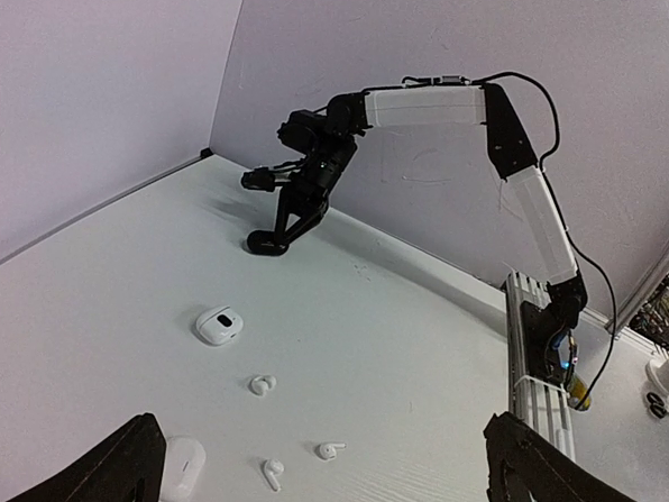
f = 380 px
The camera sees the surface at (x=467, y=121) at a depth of 49 cm.
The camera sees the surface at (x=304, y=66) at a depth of 71 cm.
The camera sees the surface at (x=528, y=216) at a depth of 50 cm.
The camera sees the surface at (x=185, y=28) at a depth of 57 cm.
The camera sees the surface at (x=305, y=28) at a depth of 67 cm.
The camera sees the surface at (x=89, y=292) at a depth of 41 cm.
